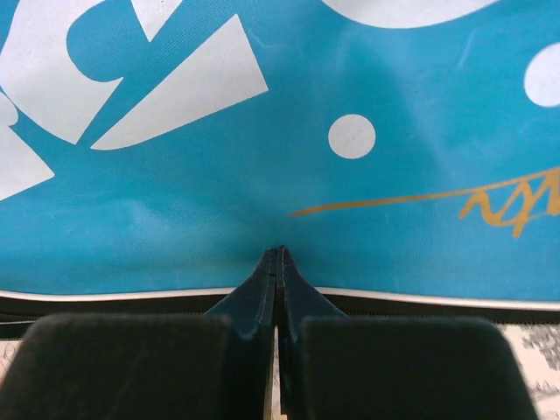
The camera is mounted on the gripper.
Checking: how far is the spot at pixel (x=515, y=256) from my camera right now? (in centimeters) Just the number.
14.1
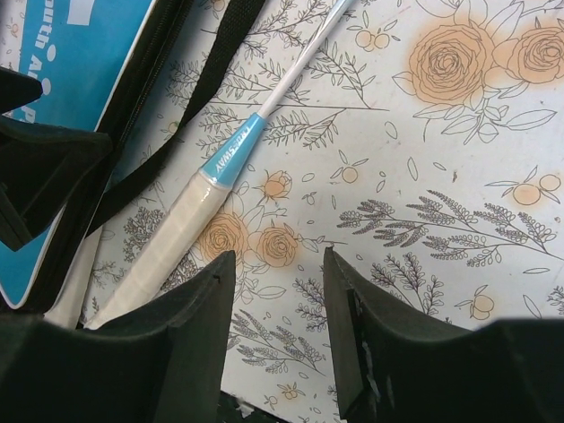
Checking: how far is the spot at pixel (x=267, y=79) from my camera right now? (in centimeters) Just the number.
22.3
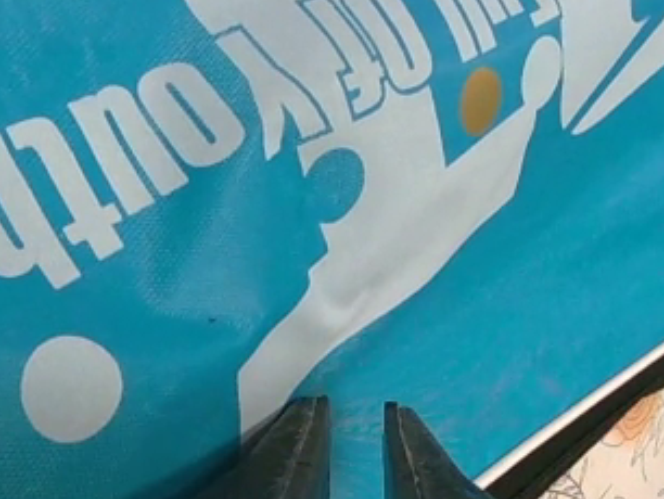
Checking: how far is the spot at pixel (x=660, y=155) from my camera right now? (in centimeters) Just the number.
22.3
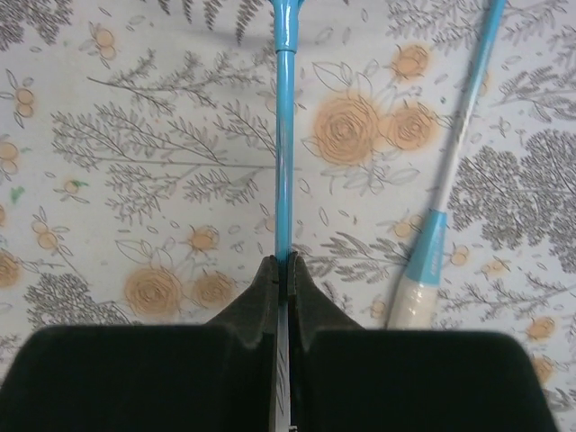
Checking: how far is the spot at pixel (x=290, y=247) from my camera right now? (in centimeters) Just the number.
14.2
